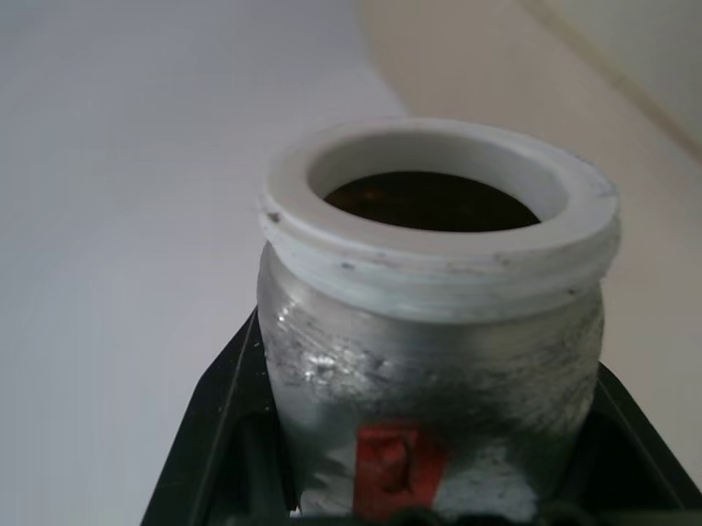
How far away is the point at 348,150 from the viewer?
6.4 cm

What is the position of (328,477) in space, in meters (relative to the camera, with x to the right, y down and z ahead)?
(-0.003, 0.030, 0.062)

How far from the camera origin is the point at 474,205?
2.73 inches

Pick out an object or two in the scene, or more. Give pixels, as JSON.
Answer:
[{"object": "jar", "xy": [434, 328]}]

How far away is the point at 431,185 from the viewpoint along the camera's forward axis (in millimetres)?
70

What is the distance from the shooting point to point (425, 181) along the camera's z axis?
6.9 cm

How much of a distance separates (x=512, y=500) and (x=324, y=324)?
39mm

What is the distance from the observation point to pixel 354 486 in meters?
0.06

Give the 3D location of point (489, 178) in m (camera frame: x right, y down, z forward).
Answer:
(0.021, -0.014, 0.066)

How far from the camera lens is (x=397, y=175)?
69mm

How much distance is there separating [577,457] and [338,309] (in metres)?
0.04

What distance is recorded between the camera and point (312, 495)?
65mm

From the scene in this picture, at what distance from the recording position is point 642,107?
0.20 metres

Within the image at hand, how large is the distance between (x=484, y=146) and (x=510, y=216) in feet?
0.04
